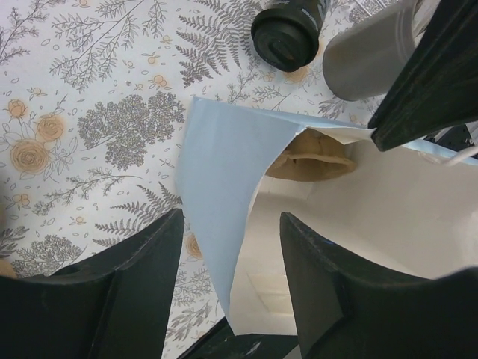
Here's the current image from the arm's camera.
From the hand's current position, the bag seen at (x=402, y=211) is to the right.
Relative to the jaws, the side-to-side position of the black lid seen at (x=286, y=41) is 64 mm right.
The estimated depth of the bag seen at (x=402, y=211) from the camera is 286 mm.
